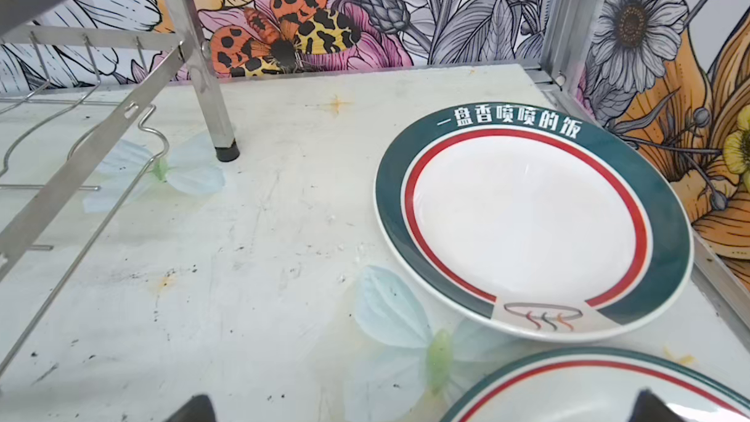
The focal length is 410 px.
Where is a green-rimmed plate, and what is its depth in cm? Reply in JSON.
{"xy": [530, 218], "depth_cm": 28.8}
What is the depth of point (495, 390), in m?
0.186
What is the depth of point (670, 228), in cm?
26.5
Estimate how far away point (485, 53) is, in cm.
49.6
